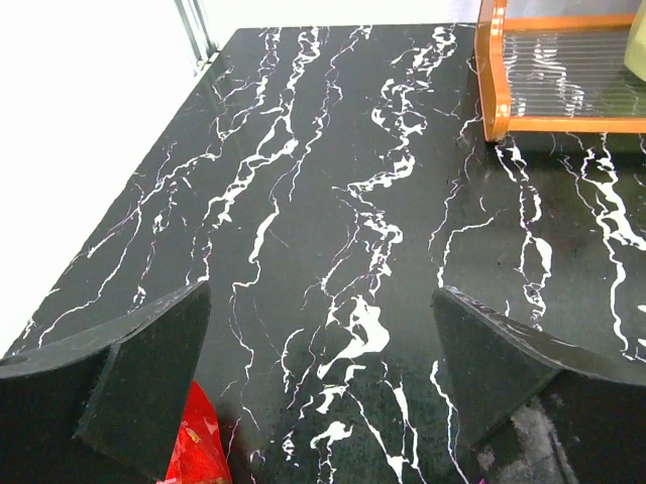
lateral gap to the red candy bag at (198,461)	0.05 meters left
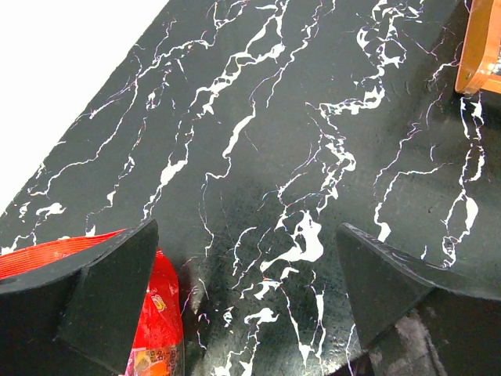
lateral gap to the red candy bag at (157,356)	0.05 meters left
